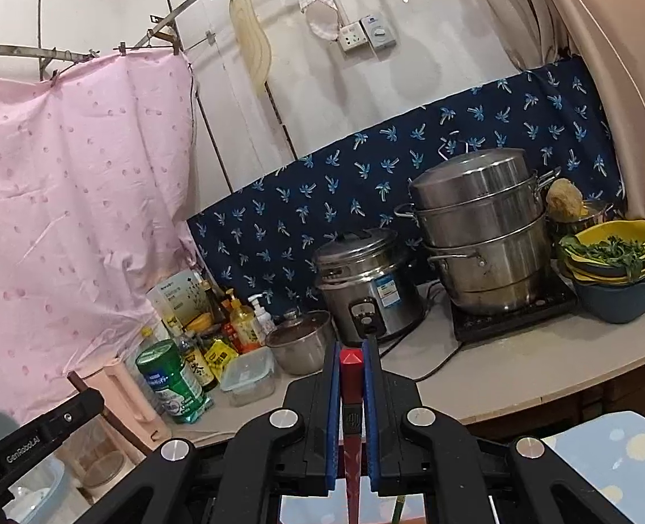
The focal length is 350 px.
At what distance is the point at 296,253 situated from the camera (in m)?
1.180

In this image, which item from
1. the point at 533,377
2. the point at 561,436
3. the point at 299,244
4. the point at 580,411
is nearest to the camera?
the point at 561,436

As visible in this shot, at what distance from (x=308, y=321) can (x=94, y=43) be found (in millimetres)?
1561

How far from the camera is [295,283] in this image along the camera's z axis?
123.9cm

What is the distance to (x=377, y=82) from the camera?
1025 mm

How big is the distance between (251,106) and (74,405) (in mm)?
1186

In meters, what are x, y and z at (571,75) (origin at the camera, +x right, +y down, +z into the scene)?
(0.703, -0.546, 0.718)

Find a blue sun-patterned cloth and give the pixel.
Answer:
[627,472]

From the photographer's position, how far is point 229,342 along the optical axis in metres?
1.044

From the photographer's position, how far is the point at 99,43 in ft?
3.665

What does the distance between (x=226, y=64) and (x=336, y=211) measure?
0.715 metres

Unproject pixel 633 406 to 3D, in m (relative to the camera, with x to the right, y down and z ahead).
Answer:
(0.669, 0.321, 0.487)

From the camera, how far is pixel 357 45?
0.972 metres

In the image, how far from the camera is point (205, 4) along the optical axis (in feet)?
3.508

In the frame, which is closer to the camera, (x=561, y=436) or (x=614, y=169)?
(x=561, y=436)

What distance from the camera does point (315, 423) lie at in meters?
0.079

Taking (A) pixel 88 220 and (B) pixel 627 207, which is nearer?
(B) pixel 627 207

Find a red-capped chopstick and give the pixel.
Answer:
(351, 380)

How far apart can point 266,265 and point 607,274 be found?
103.6 centimetres
